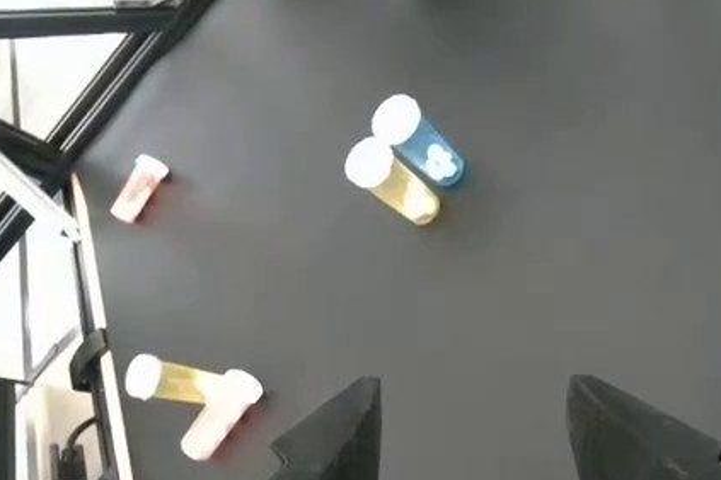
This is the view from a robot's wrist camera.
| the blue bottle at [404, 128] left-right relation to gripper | Left |
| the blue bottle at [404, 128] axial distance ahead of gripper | 20 cm |
